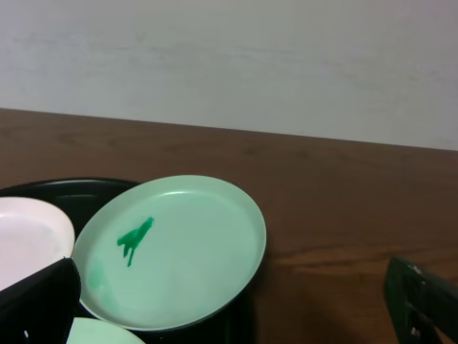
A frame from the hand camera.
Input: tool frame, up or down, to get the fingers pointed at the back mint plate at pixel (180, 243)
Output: down
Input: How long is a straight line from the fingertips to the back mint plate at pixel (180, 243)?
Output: around 22.4 cm
